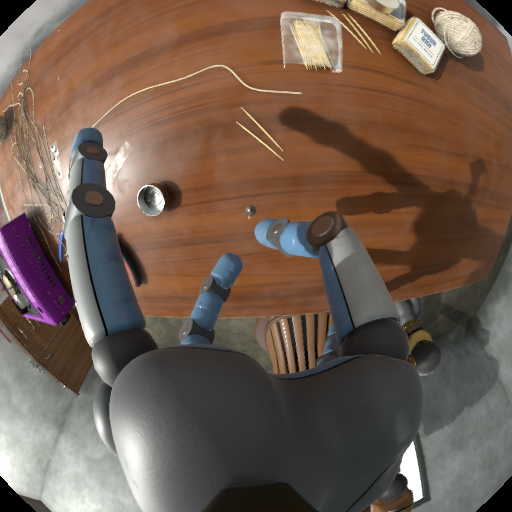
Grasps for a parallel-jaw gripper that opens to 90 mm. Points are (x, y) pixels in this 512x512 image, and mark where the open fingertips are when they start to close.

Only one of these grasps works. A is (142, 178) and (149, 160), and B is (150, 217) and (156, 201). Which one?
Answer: B

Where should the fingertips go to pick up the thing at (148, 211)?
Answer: [[138, 209], [153, 199]]

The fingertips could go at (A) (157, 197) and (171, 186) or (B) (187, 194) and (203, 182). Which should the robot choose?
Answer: A

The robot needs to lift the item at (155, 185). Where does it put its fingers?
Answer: [[156, 197], [173, 186]]

